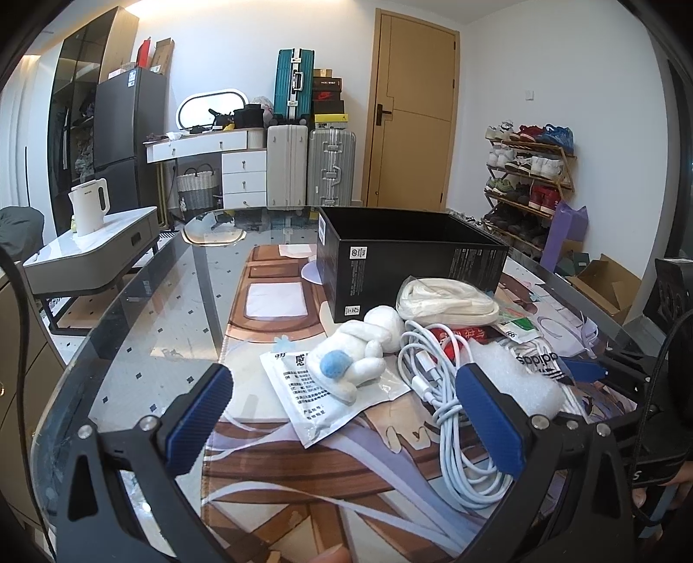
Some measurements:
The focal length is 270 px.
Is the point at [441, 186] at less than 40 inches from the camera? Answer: no
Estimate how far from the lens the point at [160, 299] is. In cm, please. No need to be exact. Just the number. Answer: 24
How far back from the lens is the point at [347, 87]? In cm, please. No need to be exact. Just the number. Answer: 188
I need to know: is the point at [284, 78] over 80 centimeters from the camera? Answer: yes
